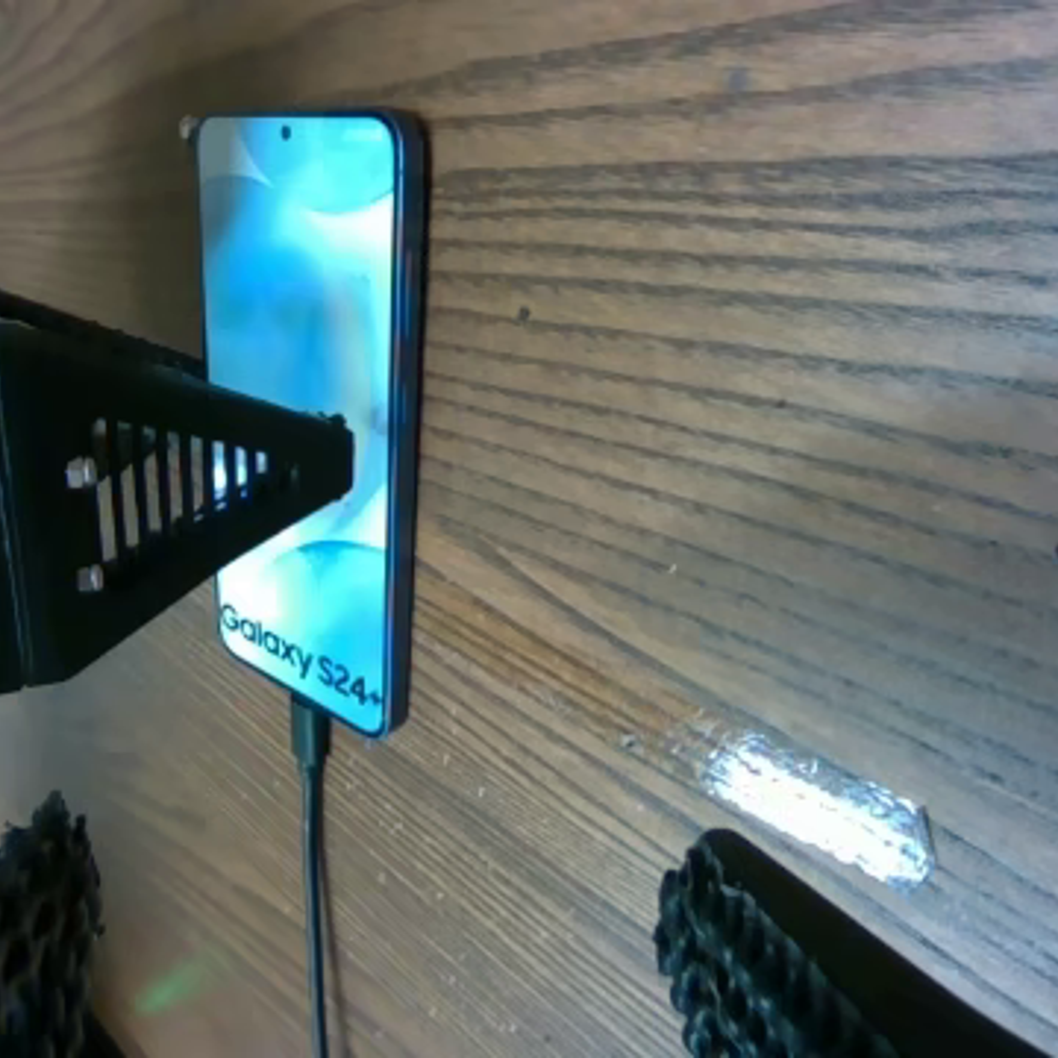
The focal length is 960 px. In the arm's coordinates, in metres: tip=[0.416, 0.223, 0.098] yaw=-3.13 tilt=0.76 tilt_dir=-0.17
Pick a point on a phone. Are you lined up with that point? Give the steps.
Phone: pixel (310, 177)
Going straight down, the gripper lands at: (823, 593)
Error right in the picture ~ -0.123 m
Error up in the picture ~ 0.072 m
Picture right, in the arm's axes = (cos(yaw), sin(yaw)) = (cos(-3.13), sin(-3.13)) = (-1.000, -0.012)
Picture up, in the arm's axes = (-sin(yaw), cos(yaw)) = (0.012, -1.000)
Move = error right * picture right + error up * picture up = -0.123 * (-1.000, -0.012) + 0.072 * (0.012, -1.000) = (0.124, -0.071) m
Goal = tip + move = (0.416, 0.223) + (0.124, -0.071) = (0.540, 0.152) m
Length of the move = sqrt(0.124**2 + (-0.071)**2) = 0.143 m
Lined up (within 0.02 m)? 0.143 >= 0.02, so no
